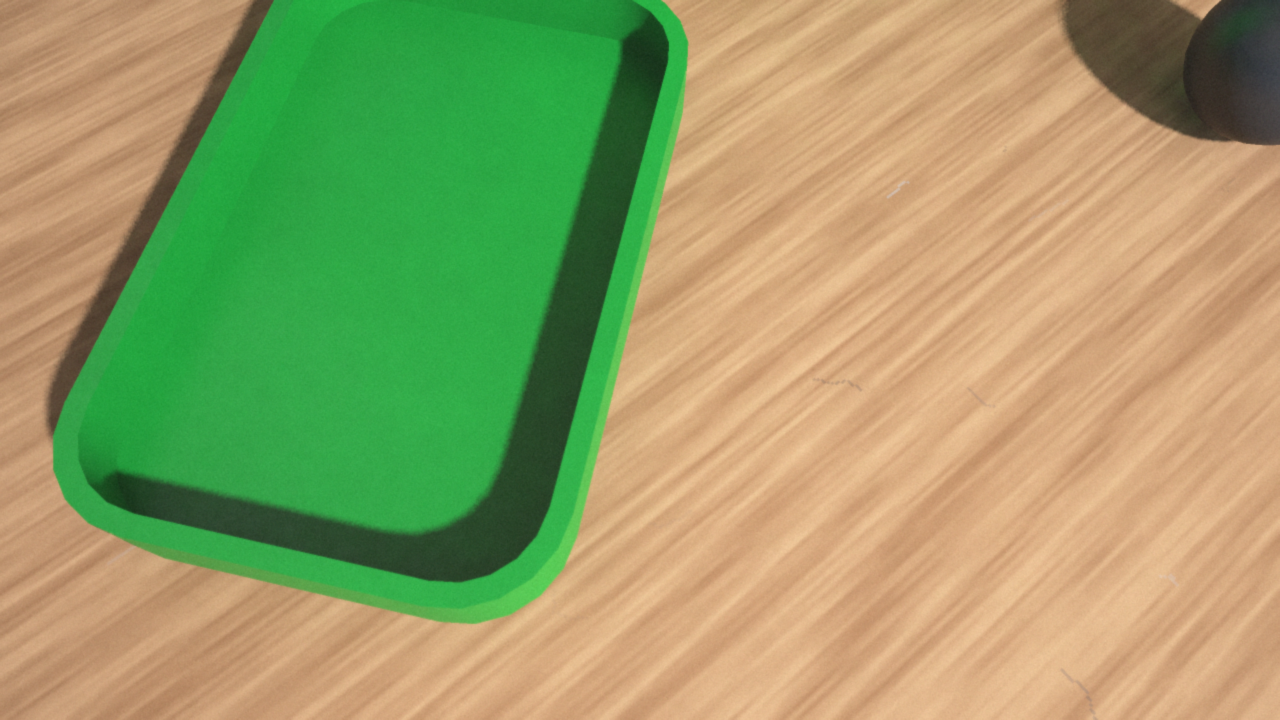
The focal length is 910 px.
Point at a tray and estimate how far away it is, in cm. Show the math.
Location: (388, 303)
Edge pixels: (161, 216), (627, 332)
Size in pixels = √((627 - 161)² + (332 - 216)²) = 480 px
Real size ≈ 11.1 cm
Depth = focal length · real size / size in pixels = 910 · 11.1 / 480 = 21.0 cm
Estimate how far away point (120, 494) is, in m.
0.198
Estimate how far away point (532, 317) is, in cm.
22.0
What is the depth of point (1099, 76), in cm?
25.9
